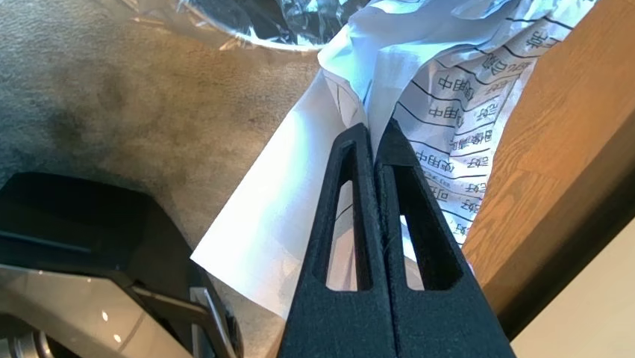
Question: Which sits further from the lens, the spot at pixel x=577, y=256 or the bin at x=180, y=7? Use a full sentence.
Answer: Of the bin at x=180, y=7 and the spot at pixel x=577, y=256, the more distant from the viewpoint is the spot at pixel x=577, y=256.

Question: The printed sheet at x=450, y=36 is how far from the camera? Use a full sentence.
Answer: Seen from the camera, the printed sheet at x=450, y=36 lies at a depth of 13.3 centimetres.

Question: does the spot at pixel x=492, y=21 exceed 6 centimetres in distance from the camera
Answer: Yes.

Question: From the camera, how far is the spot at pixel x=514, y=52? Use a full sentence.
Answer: Seen from the camera, the spot at pixel x=514, y=52 lies at a depth of 13.6 centimetres.

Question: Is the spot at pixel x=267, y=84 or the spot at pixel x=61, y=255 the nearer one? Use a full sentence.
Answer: Of the spot at pixel x=267, y=84 and the spot at pixel x=61, y=255, the camera is closer to the spot at pixel x=61, y=255.

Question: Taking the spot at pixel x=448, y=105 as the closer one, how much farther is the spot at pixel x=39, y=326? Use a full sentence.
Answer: Compared with the spot at pixel x=448, y=105, the spot at pixel x=39, y=326 is farther from the lens by 36.1 centimetres.

